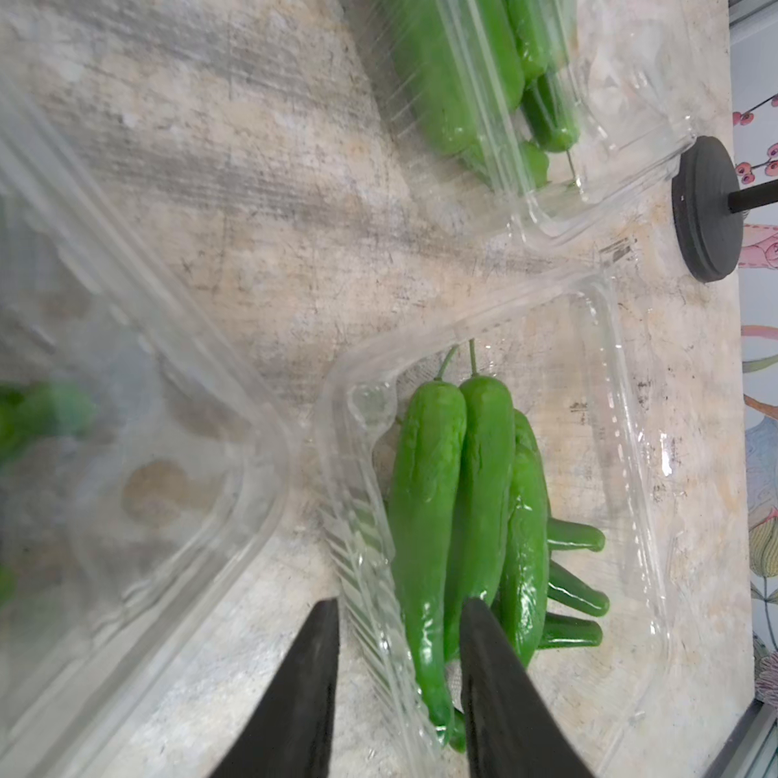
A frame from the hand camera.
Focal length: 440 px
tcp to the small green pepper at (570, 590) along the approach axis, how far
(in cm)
About 5.5 cm.

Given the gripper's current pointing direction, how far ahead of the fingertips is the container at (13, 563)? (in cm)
The container at (13, 563): 1.2 cm.

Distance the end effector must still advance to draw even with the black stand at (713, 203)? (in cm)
Roughly 30.7 cm.

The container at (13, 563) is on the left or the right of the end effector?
Easy: left.

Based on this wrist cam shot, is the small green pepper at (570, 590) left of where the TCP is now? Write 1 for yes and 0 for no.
0

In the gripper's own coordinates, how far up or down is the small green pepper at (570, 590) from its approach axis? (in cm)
You'd move 5.8 cm down.

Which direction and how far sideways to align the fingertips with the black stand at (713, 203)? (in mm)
Around 248 mm right.

